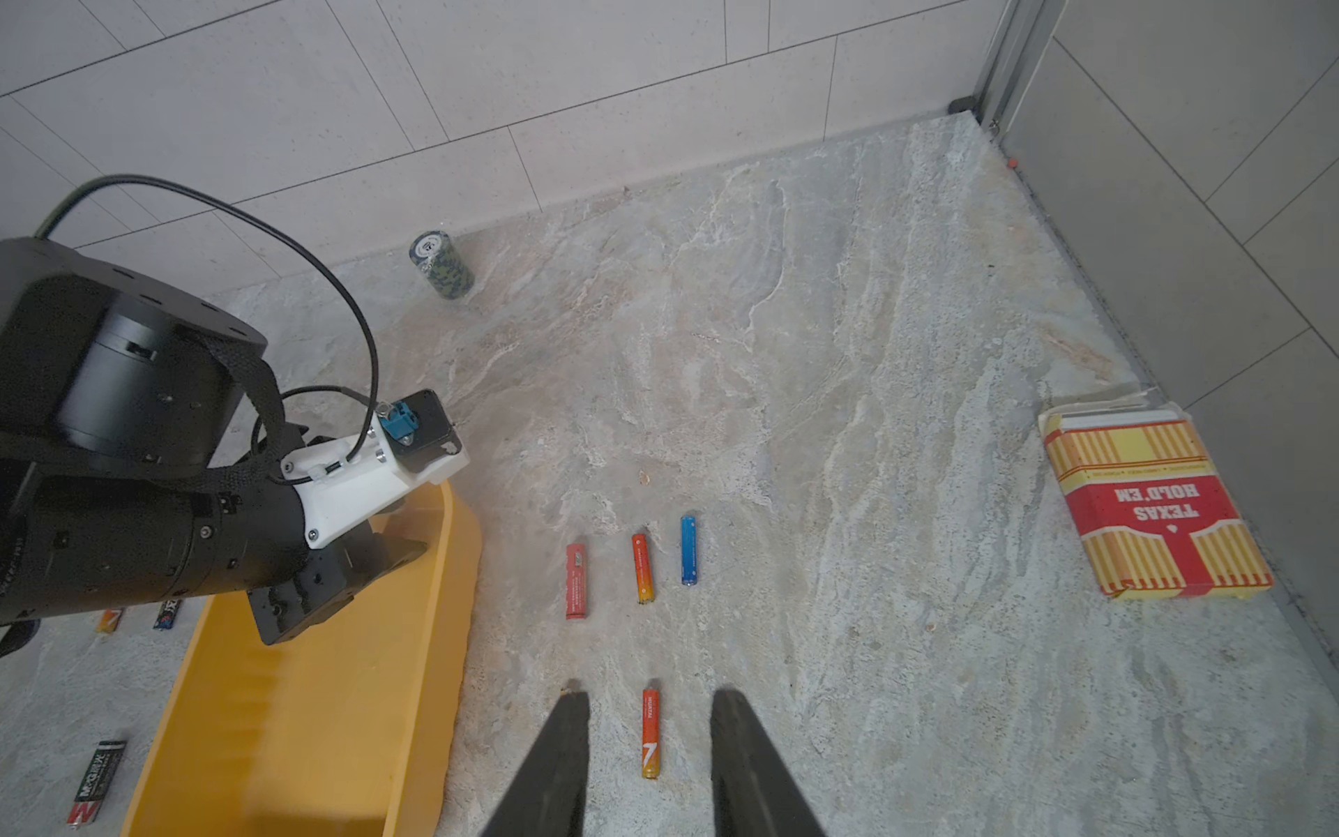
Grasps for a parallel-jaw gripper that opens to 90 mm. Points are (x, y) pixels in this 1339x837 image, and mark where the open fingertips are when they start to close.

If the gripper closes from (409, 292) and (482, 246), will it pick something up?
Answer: Yes

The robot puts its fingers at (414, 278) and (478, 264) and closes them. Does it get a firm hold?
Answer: Yes

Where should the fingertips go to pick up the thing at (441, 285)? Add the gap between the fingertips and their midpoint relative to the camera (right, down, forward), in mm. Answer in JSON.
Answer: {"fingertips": [[421, 289], [471, 252]], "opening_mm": 60, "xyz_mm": [-203, -162, 472]}

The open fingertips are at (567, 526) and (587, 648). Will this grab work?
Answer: Yes

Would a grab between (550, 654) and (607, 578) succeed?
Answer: No

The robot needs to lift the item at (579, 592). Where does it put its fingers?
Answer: [[557, 585], [603, 579]]

